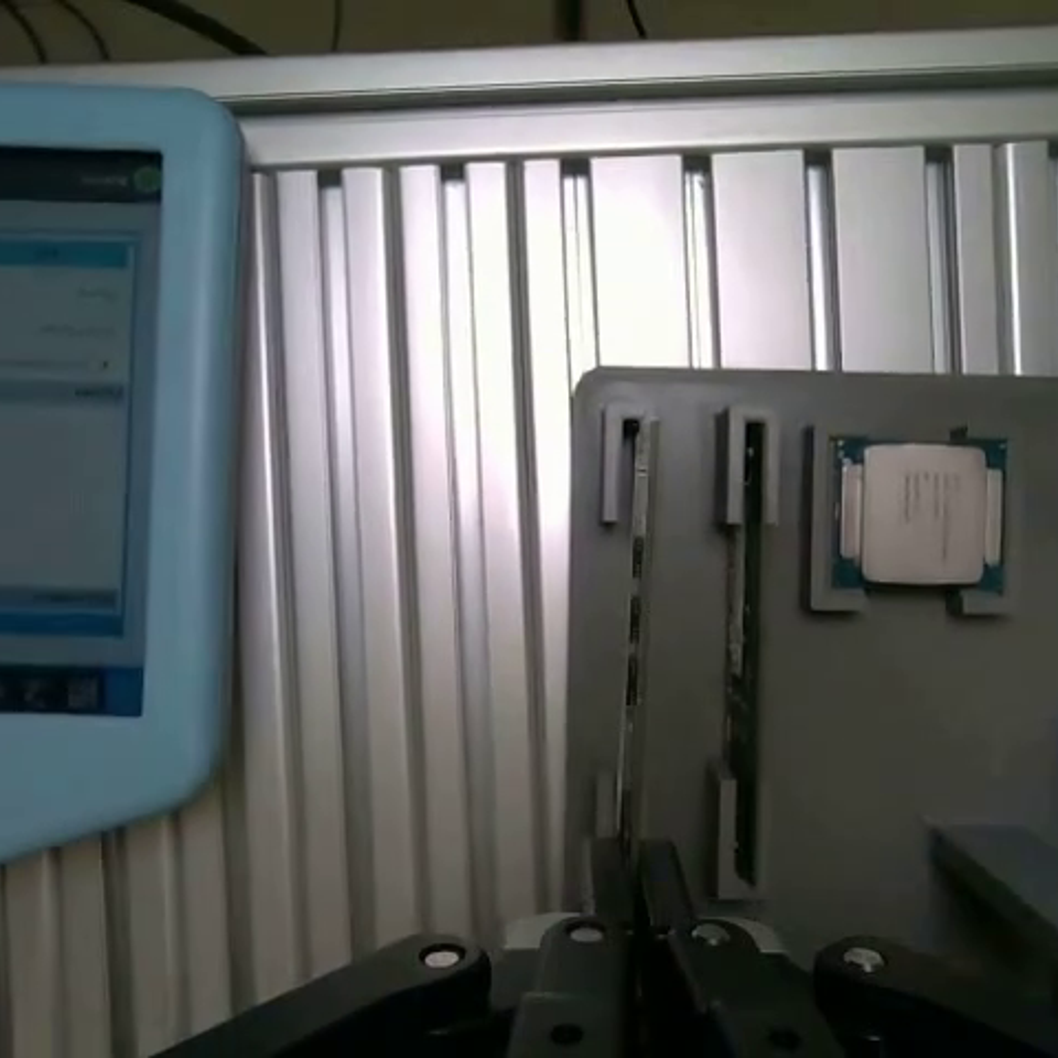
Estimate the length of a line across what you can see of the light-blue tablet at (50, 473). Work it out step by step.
Real size ≈ 22.1 cm
Edge pixels: (50, 87), (50, 845)
Size in the image = 845 - 87 = 758 px
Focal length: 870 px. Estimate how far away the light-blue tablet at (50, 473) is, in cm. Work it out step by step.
Distance from the camera = focal length × real size / size in the image = 870 × 22.1 / 758 = 25.4 cm
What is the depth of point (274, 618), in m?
0.28
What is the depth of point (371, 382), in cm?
28.4
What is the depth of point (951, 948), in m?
0.27
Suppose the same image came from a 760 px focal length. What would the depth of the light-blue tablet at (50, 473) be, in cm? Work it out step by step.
Distance from the camera = focal length × real size / size in the image = 760 × 22.1 / 758 = 22.2 cm
